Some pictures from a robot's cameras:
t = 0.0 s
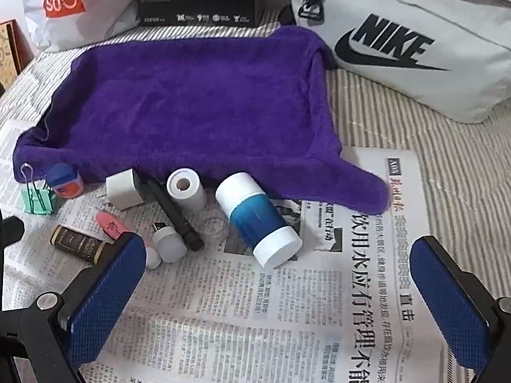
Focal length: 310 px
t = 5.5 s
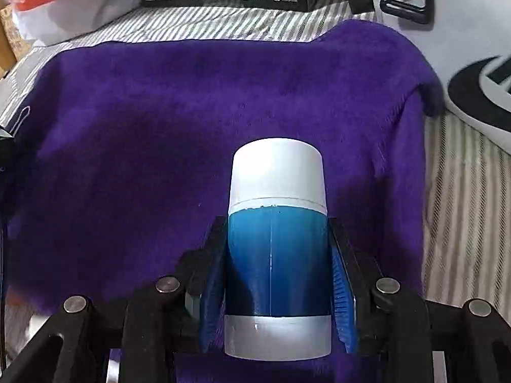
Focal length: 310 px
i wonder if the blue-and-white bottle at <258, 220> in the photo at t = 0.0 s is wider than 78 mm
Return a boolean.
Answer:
False
